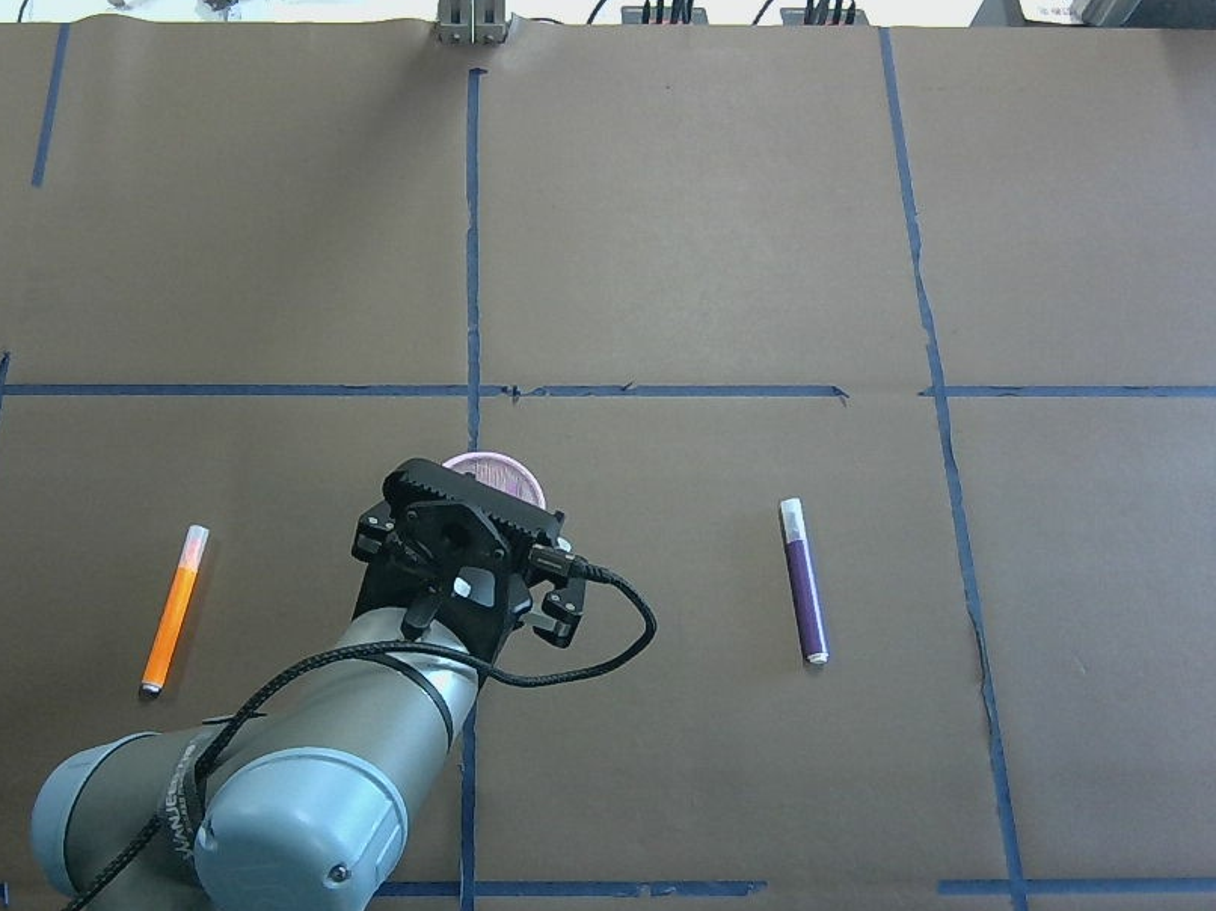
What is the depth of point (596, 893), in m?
0.759
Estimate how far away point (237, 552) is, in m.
0.847
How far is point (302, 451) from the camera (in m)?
0.880
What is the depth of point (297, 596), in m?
0.830
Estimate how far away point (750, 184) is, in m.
0.976
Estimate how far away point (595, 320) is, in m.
0.927
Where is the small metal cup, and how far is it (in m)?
(1108, 0), 1.075 m
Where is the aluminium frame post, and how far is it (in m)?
(471, 8), 0.993 m
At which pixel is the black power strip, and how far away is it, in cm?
(652, 9), 112.8 cm
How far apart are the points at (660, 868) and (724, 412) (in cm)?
37.3
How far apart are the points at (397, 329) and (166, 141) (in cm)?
29.8
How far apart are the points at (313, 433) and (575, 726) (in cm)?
32.4
